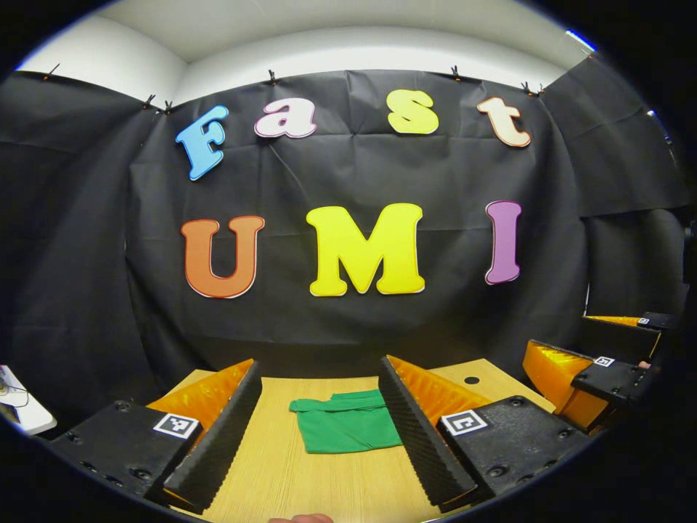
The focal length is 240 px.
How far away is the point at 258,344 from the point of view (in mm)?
647

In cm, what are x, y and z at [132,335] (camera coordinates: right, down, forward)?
(-78.6, 31.1, 53.5)

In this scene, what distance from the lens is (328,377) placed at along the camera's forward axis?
0.67m

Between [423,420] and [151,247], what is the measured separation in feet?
2.96

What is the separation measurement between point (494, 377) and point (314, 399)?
1.912ft

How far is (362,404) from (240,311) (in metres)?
0.48

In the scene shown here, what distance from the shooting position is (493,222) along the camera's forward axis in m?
0.65

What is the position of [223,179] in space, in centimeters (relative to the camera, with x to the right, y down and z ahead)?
(-40.6, -31.6, 64.8)

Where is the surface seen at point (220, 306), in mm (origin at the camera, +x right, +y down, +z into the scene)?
(-397, 159, 635)

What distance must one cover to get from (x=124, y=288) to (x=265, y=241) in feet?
1.97

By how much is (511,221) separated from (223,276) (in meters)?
0.95

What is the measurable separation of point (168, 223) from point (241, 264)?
342mm

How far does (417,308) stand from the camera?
0.69 meters

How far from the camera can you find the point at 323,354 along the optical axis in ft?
2.19

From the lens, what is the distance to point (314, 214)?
0.66m

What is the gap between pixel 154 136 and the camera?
579 millimetres

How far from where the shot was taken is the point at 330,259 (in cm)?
66.4

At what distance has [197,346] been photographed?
0.63m
